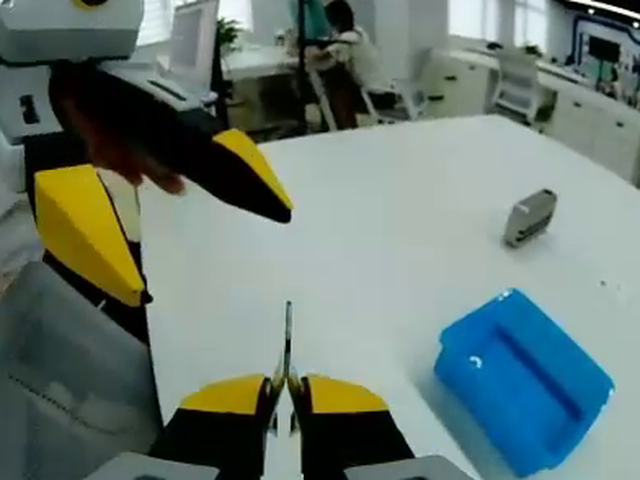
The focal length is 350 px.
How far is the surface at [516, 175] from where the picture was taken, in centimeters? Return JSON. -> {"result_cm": 66.8}
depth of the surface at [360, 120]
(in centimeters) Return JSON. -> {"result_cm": 234.1}
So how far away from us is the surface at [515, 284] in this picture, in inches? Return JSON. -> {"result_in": 16.0}
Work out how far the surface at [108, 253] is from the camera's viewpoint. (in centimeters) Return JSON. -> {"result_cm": 9.0}
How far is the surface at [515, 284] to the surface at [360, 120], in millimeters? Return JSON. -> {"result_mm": 2137}
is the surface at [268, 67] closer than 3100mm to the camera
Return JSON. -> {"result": true}
